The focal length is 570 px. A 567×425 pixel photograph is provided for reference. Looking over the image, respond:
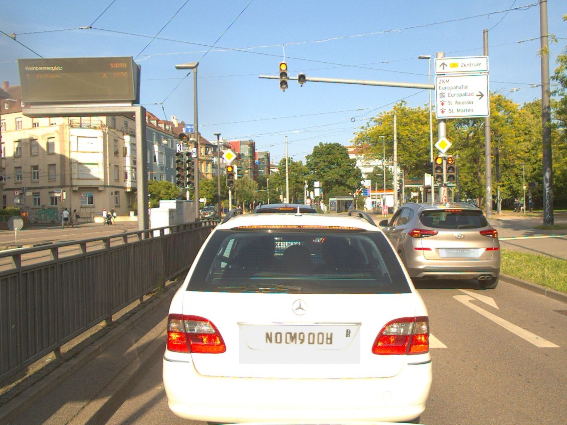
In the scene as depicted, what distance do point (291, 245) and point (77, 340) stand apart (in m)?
2.99

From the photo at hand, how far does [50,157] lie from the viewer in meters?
75.1

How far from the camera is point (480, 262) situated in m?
10.4

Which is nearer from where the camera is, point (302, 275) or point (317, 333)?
point (302, 275)

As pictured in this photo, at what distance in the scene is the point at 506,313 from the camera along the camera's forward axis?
8375 millimetres

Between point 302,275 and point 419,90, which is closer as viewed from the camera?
point 302,275

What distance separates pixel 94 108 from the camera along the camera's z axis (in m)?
8.46

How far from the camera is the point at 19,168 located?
78.1 meters

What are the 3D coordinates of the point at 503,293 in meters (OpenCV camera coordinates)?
(4.03, 1.42, 10.36)

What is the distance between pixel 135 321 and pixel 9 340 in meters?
2.72

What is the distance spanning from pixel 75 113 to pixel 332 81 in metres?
12.0

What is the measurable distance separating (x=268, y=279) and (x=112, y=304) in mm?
3500

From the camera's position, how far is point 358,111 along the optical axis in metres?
30.0

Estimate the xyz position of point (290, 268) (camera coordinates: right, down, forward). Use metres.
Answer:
(0.04, 0.33, 3.50)

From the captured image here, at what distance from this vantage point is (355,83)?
19157mm

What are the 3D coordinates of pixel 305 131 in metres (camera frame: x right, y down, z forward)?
(2.25, -7.84, 58.01)

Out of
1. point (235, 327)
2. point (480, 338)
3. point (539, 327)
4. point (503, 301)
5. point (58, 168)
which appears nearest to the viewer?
point (235, 327)

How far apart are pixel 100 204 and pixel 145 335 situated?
73107mm

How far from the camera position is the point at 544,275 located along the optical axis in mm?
11651

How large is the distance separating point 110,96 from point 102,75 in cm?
31

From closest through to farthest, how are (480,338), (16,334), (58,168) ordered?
(16,334) < (480,338) < (58,168)

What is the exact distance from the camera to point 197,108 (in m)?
14.0

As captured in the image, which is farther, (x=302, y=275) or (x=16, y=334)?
(x=16, y=334)
